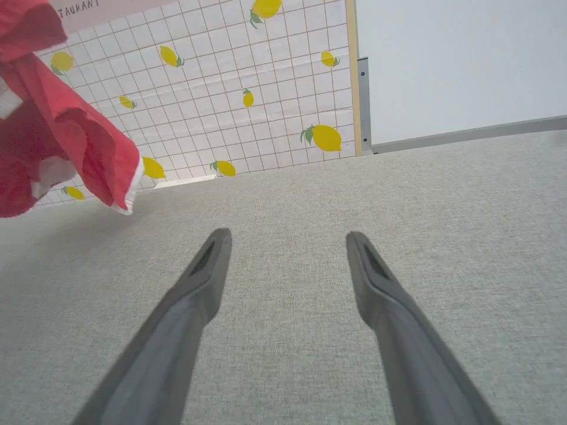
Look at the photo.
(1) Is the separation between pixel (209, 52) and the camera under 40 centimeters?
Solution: No.
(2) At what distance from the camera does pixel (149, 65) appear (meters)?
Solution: About 0.725 meters.
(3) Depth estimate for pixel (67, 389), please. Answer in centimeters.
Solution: About 16.8 centimeters.
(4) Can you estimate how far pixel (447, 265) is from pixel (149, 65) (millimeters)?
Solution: About 804 millimeters.
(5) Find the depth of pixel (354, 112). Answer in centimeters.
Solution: About 75.4 centimeters.
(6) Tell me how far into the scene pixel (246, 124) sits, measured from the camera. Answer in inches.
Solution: About 31.3 inches.
